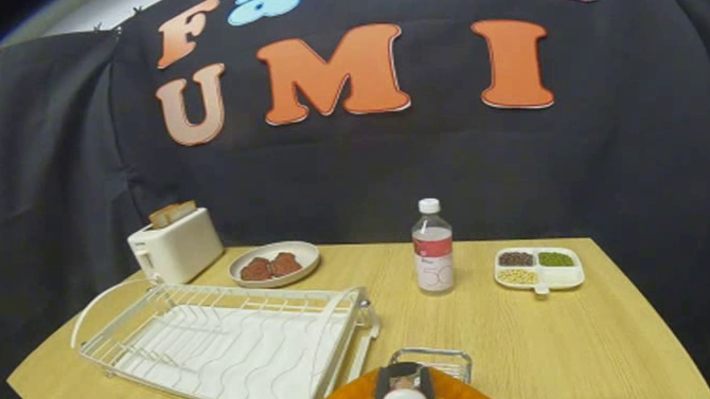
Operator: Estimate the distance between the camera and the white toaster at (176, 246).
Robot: Somewhere near 668 mm.
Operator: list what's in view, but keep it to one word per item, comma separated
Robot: toaster, bread, plate, rack, bottle, tray, table, letters, curtain
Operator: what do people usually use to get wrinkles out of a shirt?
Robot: an iron or a steamer
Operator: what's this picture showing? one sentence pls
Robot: A wooden table in front of a dark curtain with big letters on it, holding a toaster, a plate of brown food, a white dish rack, a clear bottle with a pink and white label and a divided tray of small beans or grains.
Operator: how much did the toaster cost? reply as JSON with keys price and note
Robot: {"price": null, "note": "can't tell the price from a photo"}
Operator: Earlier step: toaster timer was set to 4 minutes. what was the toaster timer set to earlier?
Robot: The toaster timer was set to 4 minutes.
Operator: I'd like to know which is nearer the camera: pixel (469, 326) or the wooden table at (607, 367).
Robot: That would be the wooden table at (607, 367).
